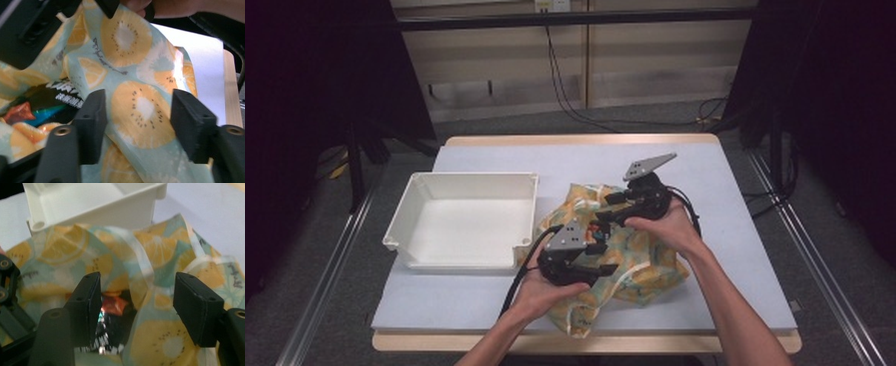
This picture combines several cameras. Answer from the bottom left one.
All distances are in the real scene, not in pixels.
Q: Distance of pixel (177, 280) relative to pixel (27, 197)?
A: Roughly 0.373 metres
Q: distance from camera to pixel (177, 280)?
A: Roughly 0.094 metres
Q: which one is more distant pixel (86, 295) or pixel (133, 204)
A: Pixel (133, 204)
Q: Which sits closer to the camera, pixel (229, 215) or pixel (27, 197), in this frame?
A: Pixel (229, 215)
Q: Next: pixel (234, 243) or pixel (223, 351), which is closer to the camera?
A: Pixel (223, 351)
